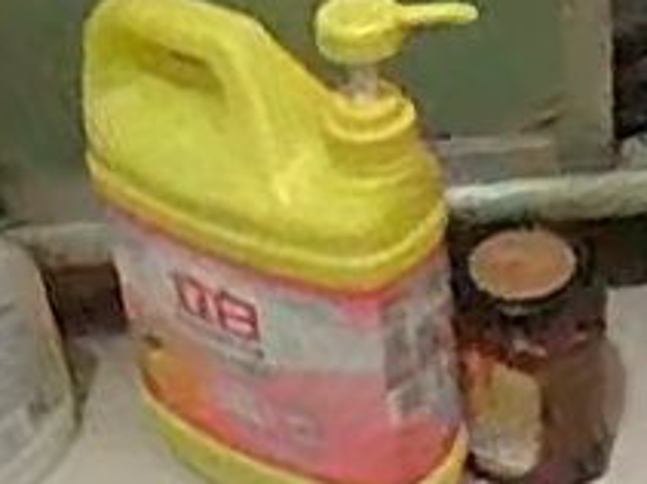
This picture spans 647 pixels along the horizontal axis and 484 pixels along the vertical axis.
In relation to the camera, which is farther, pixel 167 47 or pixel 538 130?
pixel 538 130

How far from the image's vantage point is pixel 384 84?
619 mm

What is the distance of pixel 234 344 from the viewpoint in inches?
27.53

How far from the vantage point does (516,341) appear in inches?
27.95

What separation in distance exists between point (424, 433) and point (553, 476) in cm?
7.7

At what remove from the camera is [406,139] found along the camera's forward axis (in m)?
0.622

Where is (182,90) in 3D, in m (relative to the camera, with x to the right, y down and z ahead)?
(-0.051, -0.055, 0.661)

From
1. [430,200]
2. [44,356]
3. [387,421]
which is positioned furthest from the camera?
[44,356]

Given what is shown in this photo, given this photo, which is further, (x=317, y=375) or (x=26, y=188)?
(x=26, y=188)

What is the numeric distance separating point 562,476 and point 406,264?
152mm

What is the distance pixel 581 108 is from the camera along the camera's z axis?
768 mm

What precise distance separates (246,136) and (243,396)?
12.1 centimetres

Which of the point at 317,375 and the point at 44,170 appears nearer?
the point at 317,375

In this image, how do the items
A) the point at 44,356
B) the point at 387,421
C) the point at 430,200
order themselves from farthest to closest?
the point at 44,356, the point at 387,421, the point at 430,200

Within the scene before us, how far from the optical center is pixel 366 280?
2.134 ft

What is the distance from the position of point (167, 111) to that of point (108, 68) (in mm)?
29

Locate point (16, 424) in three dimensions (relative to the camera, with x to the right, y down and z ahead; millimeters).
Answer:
(-127, 76, 776)

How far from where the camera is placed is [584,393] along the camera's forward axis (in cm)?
73.3

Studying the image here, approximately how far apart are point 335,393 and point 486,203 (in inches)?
4.88

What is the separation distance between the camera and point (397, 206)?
63.1 cm

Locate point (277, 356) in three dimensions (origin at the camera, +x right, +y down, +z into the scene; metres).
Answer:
(-0.017, 0.044, 0.694)

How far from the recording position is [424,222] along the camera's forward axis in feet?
2.098

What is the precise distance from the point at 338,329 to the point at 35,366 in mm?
157
